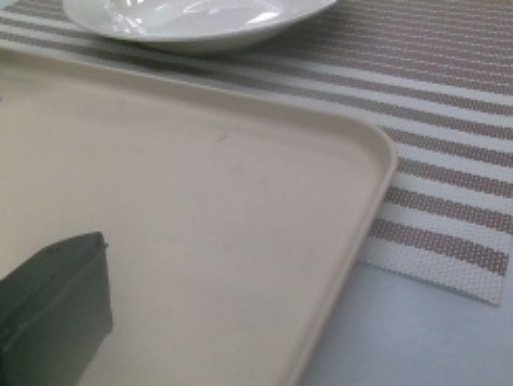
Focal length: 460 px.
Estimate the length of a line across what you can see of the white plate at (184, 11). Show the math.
Real span ~ 16.5 cm
Edges: (67, 12), (315, 12)
Span in pixels = 315 - 67 = 248 px
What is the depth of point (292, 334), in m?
0.16
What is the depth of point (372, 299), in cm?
16.5
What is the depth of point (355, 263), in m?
0.18
